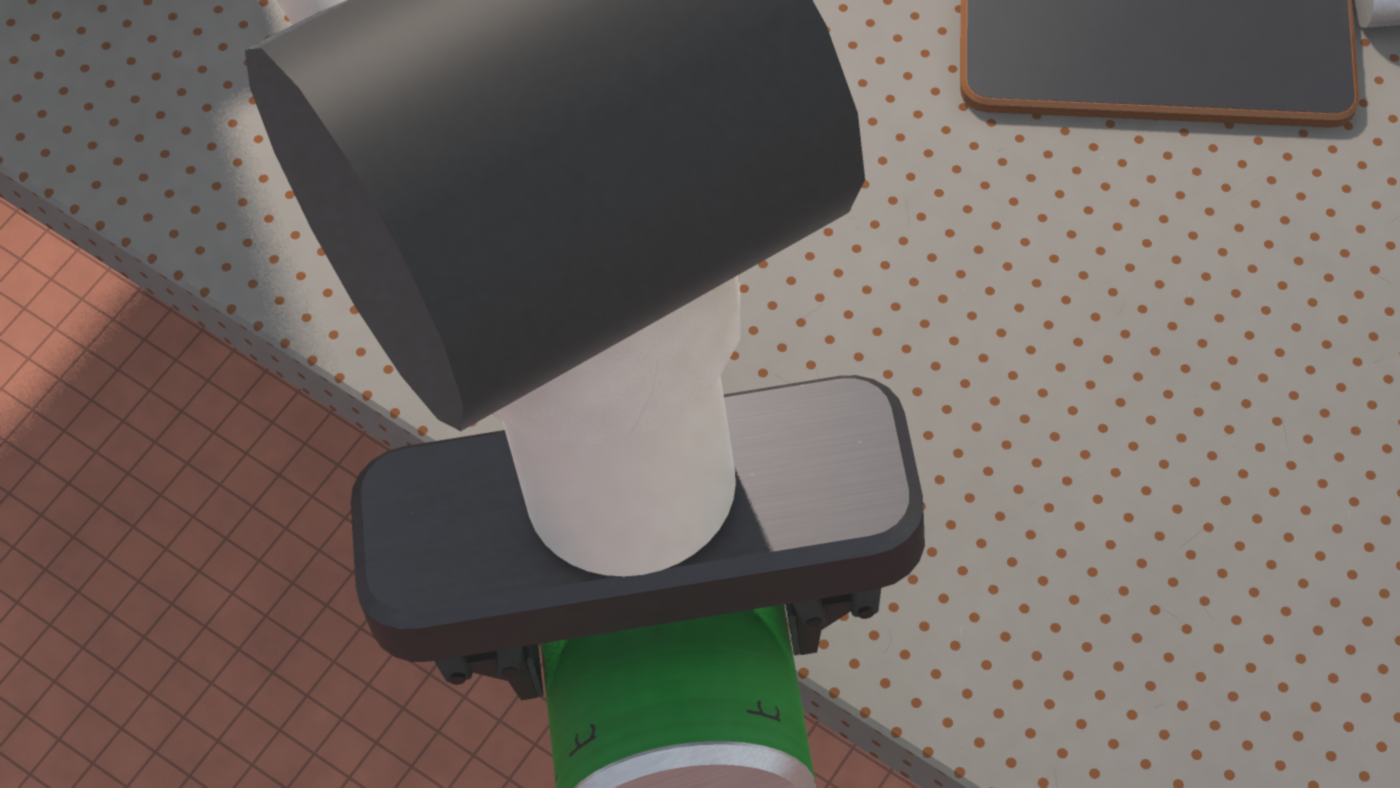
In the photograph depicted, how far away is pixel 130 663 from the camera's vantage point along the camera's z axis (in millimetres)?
1590

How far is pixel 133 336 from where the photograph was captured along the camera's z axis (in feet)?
5.55

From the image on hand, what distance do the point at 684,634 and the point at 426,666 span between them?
2.914 ft

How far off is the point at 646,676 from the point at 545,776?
860 mm

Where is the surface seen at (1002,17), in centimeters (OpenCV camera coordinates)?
(11.3, -14.0, 95.1)

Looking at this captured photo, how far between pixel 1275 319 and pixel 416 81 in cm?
46.6

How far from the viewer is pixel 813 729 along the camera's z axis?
1571mm

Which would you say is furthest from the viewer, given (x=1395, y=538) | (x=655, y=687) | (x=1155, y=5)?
(x=1155, y=5)

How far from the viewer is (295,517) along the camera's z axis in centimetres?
163.4

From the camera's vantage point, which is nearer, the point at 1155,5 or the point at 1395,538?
the point at 1395,538

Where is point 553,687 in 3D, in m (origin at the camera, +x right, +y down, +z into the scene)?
(-0.042, 0.085, 0.740)

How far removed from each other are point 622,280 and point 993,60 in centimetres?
43.3

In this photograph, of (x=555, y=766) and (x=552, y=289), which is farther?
(x=555, y=766)

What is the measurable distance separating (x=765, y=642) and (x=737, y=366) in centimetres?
18.0

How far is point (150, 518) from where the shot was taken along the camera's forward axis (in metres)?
1.63

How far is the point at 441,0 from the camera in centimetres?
53.1

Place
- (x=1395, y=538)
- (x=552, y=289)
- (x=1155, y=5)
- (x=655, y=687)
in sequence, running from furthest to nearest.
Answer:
1. (x=1155, y=5)
2. (x=1395, y=538)
3. (x=655, y=687)
4. (x=552, y=289)

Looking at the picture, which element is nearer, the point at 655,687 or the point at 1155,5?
the point at 655,687

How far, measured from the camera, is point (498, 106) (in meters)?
0.52

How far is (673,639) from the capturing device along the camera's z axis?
2.368 feet

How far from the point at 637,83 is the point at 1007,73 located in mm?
436

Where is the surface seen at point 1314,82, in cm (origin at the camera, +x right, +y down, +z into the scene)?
(22.6, -11.4, 93.9)

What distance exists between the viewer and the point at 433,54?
1.715 feet
